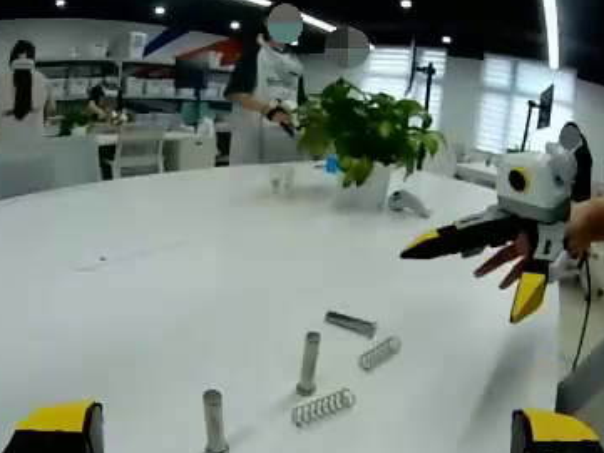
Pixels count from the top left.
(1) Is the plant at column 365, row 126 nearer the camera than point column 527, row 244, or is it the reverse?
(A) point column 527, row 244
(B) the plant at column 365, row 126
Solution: A
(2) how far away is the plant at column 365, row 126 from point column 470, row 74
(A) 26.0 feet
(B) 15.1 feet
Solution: B
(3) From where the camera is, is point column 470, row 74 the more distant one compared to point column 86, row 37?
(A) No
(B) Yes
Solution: B
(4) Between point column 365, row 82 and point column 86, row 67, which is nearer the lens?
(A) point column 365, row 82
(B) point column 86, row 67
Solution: B
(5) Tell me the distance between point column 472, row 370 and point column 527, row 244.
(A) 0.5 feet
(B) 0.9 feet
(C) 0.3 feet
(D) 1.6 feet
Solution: A
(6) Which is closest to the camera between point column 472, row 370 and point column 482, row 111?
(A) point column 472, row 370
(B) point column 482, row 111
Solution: A
